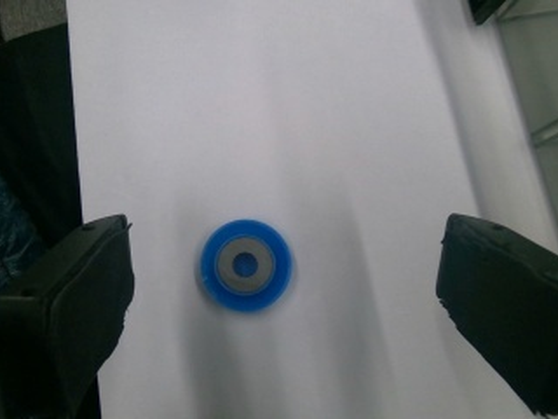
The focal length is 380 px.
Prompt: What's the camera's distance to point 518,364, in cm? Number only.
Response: 7.1

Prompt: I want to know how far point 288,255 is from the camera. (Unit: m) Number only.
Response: 0.120

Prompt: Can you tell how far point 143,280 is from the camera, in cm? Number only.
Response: 12.3

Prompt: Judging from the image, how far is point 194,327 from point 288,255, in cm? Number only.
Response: 3.8

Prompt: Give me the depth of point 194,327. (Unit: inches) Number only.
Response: 4.8

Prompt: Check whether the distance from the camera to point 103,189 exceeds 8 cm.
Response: Yes.

